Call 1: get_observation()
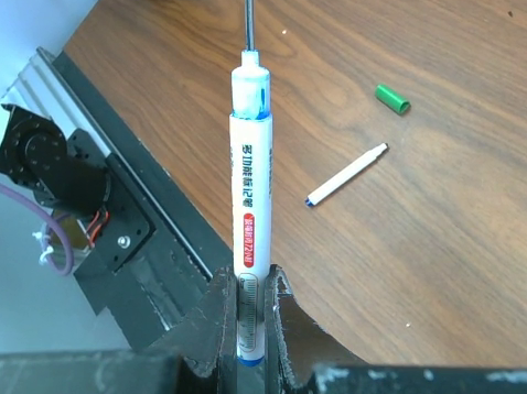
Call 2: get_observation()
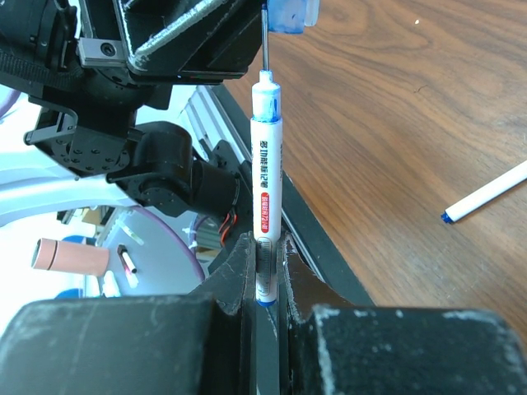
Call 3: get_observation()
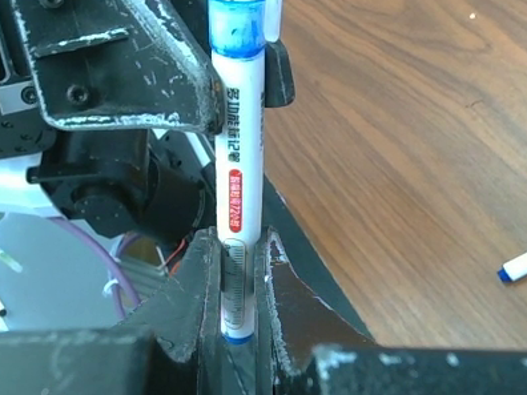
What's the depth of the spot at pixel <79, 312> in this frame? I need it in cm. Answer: about 51.2 cm
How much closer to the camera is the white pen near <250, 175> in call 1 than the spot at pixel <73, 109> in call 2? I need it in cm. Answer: 11.1 cm
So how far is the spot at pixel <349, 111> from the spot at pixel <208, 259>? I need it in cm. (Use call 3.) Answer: about 31.4 cm
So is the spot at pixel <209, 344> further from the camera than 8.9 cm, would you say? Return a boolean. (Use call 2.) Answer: false
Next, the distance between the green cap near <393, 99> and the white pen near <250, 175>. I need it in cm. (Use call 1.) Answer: about 29.1 cm
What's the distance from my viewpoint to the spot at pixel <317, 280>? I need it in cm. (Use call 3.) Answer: about 37.6 cm
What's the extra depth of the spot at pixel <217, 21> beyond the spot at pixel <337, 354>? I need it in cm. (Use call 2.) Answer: about 8.3 cm
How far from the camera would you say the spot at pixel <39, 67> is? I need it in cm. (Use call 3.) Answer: about 14.7 cm
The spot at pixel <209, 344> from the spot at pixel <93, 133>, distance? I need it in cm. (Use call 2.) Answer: about 24.6 cm
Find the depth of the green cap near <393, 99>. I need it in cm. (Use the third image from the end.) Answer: about 37.5 cm
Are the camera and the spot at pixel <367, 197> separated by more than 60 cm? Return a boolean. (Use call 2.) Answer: false
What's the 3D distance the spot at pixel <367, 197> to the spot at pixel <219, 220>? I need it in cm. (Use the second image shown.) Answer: about 19.5 cm
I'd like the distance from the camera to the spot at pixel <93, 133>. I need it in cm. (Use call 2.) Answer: about 23.8 cm
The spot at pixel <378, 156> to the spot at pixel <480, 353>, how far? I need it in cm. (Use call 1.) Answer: about 17.3 cm
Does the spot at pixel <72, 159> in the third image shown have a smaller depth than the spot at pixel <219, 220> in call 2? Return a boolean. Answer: true
